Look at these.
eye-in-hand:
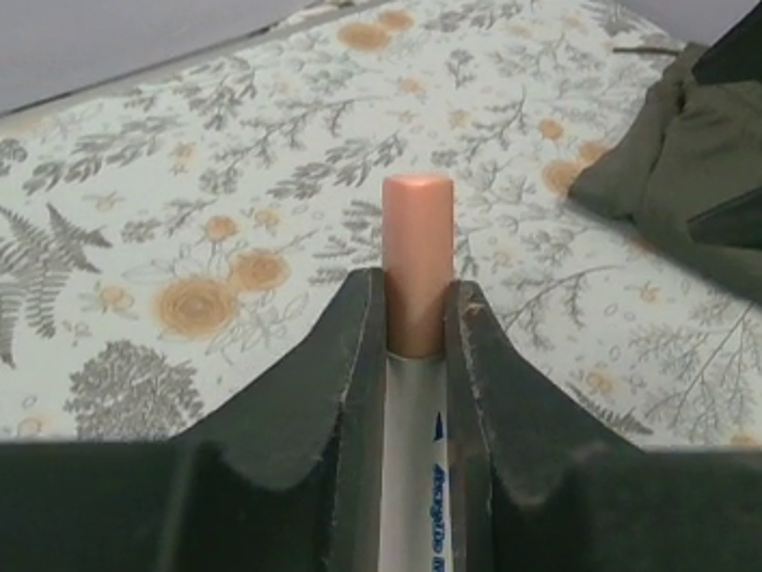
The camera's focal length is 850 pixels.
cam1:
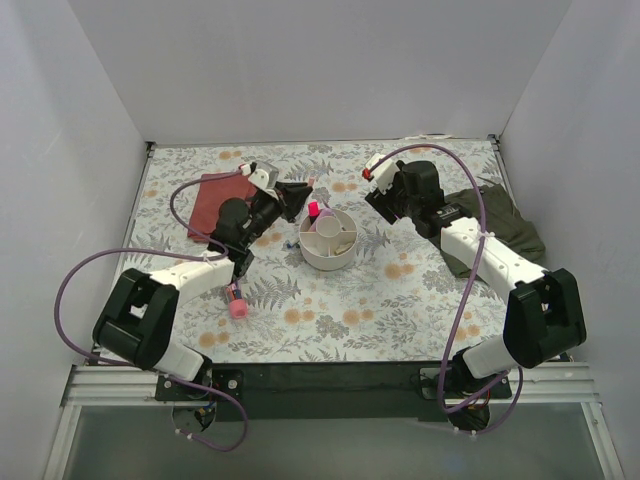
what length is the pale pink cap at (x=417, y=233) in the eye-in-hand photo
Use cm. 3.0
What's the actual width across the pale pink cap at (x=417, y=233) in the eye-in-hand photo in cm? 1.2
